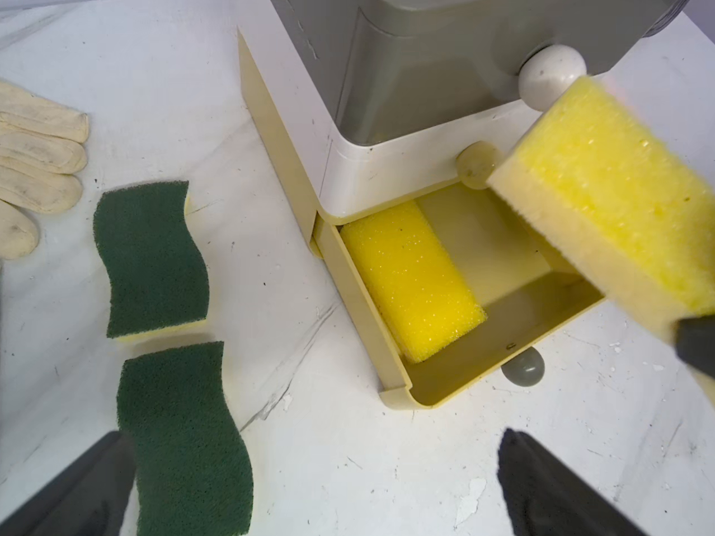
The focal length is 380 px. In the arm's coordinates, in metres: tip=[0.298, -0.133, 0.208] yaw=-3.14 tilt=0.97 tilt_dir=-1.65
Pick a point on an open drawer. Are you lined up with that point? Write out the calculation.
Open drawer: at (373, 338)
Going straight down, the gripper lands at: (289, 454)
Error right in the image ≈ 0.056 m
Error up in the image ≈ 0.068 m
Image right, in the arm's axes = (cos(yaw), sin(yaw)) = (cos(-3.14), sin(-3.14)) = (-1.000, -0.002)
Image up, in the arm's axes = (-sin(yaw), cos(yaw)) = (0.002, -1.000)
Move = error right * image right + error up * image up = 0.056 * (-1.000, -0.002) + 0.068 * (0.002, -1.000) = (-0.056, -0.068) m
Goal = tip + move = (0.298, -0.133) + (-0.056, -0.068) = (0.242, -0.201) m
Distance to move = sqrt((-0.056)^2 + (-0.068)^2) = 0.088 m
Lined up (within 0.02 m)? 0.088 >= 0.02, so no
